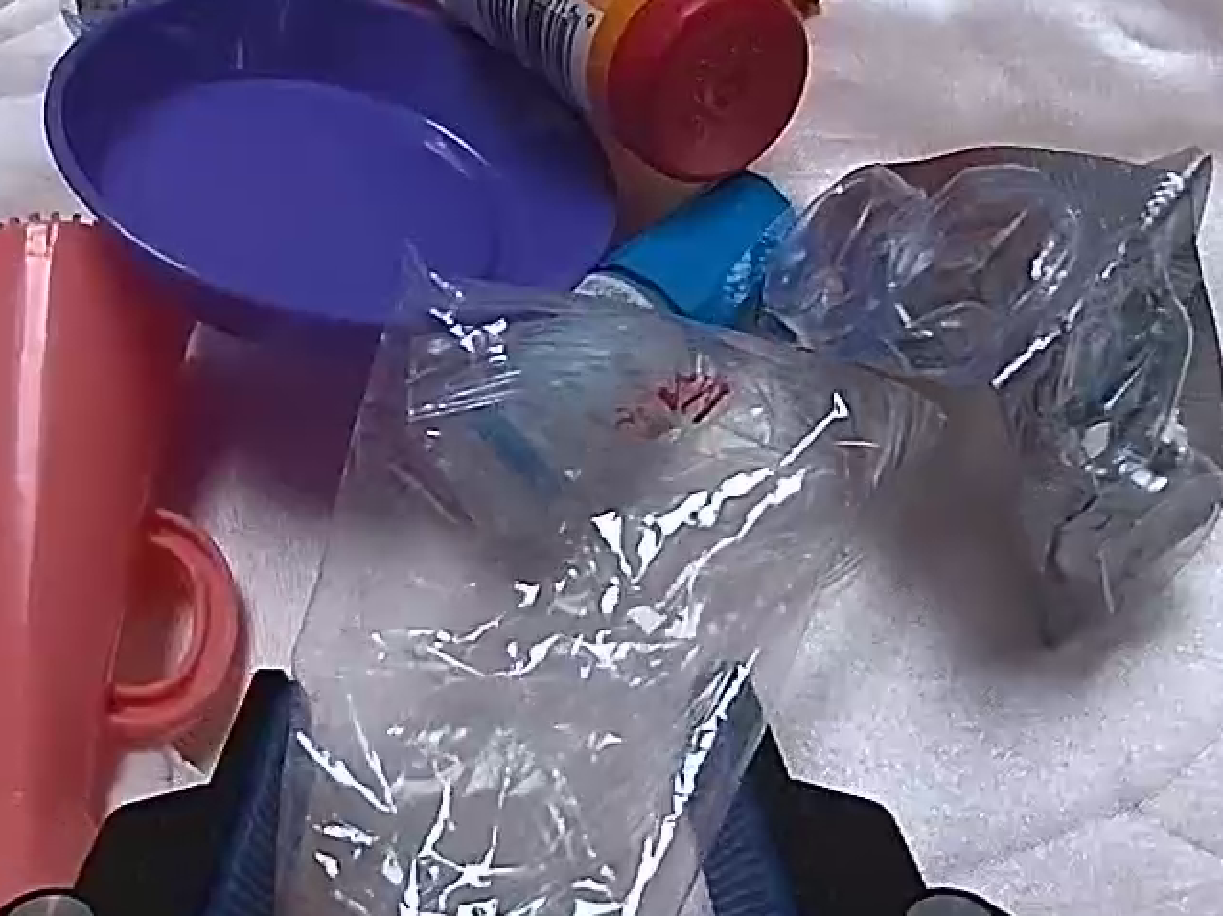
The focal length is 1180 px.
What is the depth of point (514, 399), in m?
0.112
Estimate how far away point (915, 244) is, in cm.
11.5
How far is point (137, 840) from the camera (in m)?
0.089
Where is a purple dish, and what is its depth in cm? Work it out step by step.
Location: (271, 138)
Endpoints: (56, 157), (600, 157)
Apparent span = 600 - 56 = 544 px
True span: about 7.1 cm
Distance = focal length * true span / apparent span = 1180 * 7.1 / 544 = 15.4 cm
